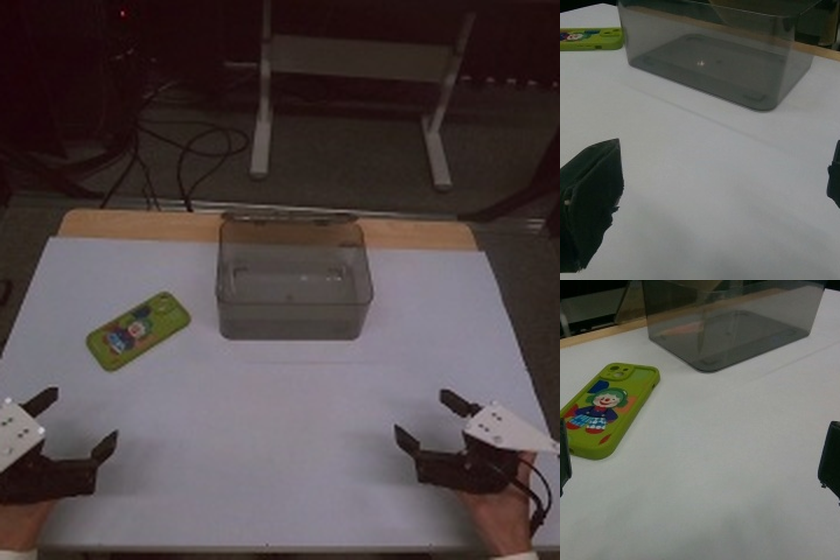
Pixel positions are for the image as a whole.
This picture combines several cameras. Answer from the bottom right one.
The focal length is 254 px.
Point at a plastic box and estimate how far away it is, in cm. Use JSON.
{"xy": [733, 320], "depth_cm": 29.3}
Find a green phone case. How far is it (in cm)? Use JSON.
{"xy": [610, 407], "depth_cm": 26.2}
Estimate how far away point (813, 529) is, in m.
0.167
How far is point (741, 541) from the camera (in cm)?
16.2
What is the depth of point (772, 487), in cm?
19.3
